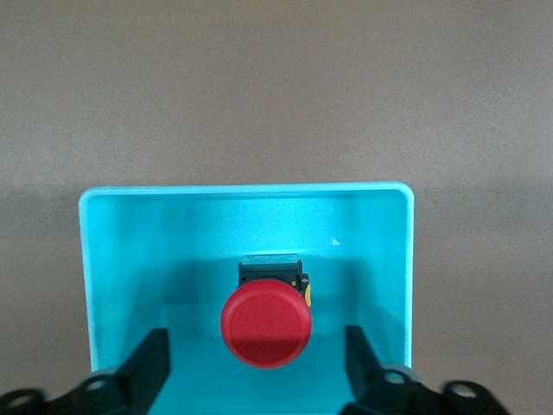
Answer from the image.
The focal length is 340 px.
farther from camera: the red button at pixel <266, 327> or pixel <75, 244>? Answer in a sentence.
Answer: Pixel <75, 244> is further.
How far does the cyan bin at pixel <242, 192> lie from the point of view of this shot, in m? Answer in a sentence.
Answer: I'd say 0.195 metres.
Which is further off, pixel <263, 313> or pixel <231, 271>? Answer in a sentence.
Answer: Pixel <231, 271> is farther.
Does the gap between the lens and pixel <435, 80> exceed 0.29 metres?
Answer: no
Guess how far pixel <241, 151> is from the lens. In m, please. Answer in a sentence.
Answer: It's about 0.215 metres away.
What's the spatial distance between the cyan bin at pixel <242, 192> and the red button at pixel <266, 327>, in m? Tell me briefly.
Answer: Around 0.079 metres, point to point.
